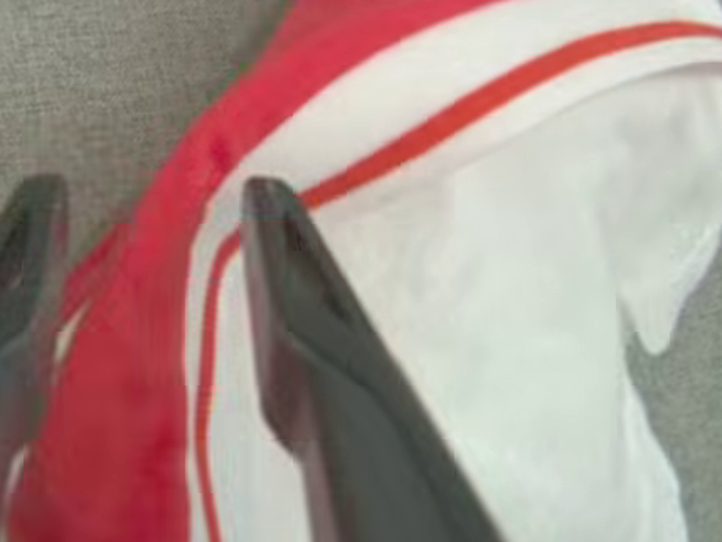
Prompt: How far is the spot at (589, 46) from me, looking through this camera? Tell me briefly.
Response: Relative to the camera, the spot at (589, 46) sits at a depth of 13.3 centimeters.

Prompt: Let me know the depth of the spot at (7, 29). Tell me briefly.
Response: The z-distance from the camera to the spot at (7, 29) is 15.0 centimeters.

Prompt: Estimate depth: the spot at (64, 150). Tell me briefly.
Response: The estimated depth of the spot at (64, 150) from the camera is 15.4 centimeters.

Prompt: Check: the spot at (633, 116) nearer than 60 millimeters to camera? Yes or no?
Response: No.

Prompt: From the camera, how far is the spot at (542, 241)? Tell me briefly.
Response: Looking through the camera, the spot at (542, 241) is about 14.9 centimeters away.

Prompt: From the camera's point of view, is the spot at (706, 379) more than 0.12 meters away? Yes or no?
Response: Yes.

